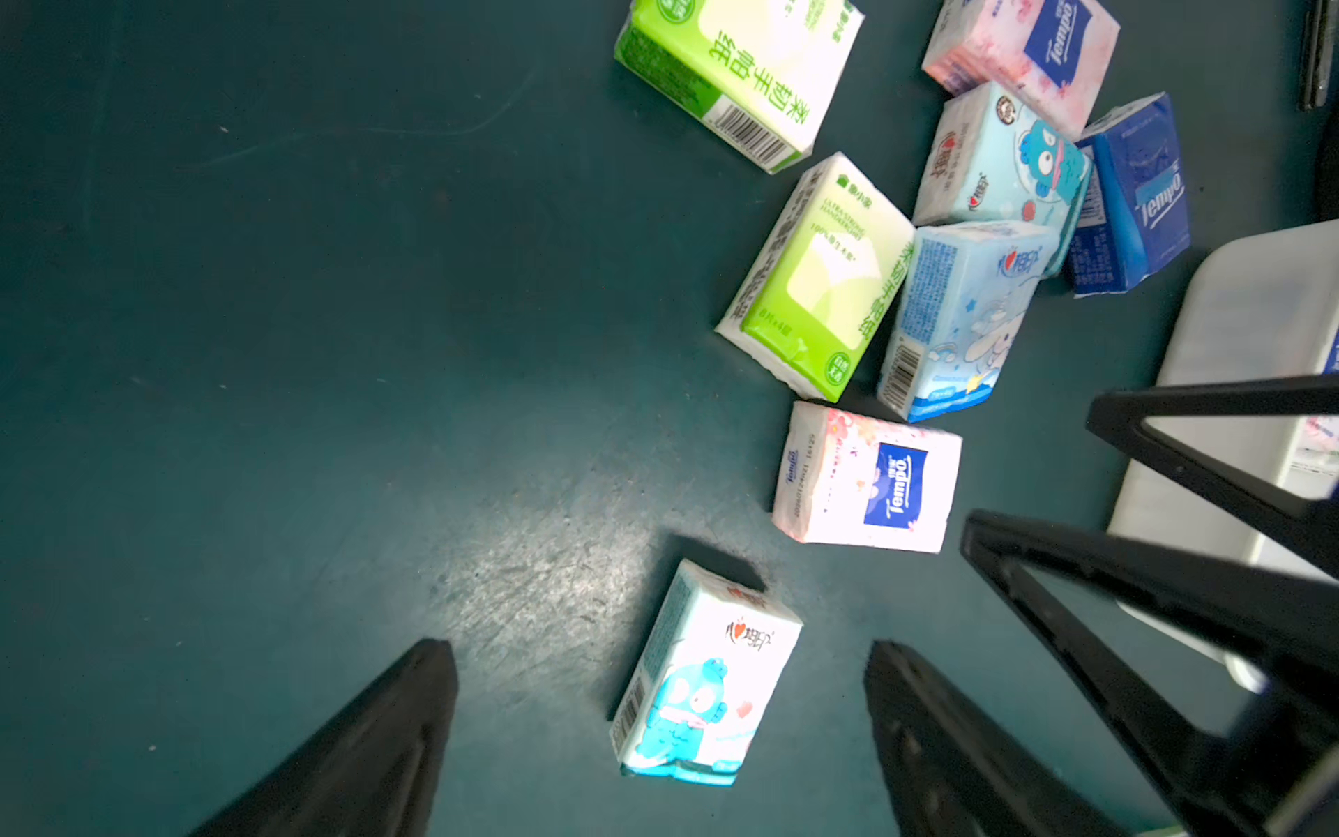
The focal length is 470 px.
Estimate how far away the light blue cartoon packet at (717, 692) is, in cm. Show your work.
Physical span ≈ 5.3 cm
Edges: (639, 659), (763, 711)
Apparent span = √((763 - 639)² + (711 - 659)²) = 134 px
Depth = focal length · physical span / apparent span = 470 · 5.3 / 134 = 18.6 cm
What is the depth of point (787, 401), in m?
0.204
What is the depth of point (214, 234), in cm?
13.8
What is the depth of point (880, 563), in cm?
23.2
